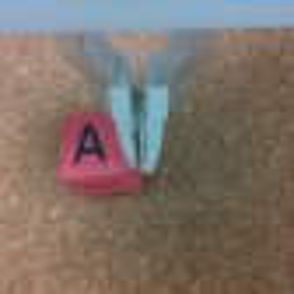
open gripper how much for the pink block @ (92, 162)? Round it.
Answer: 3 centimeters
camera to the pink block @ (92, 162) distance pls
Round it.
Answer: 17 centimeters
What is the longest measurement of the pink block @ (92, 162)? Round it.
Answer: 4 centimeters
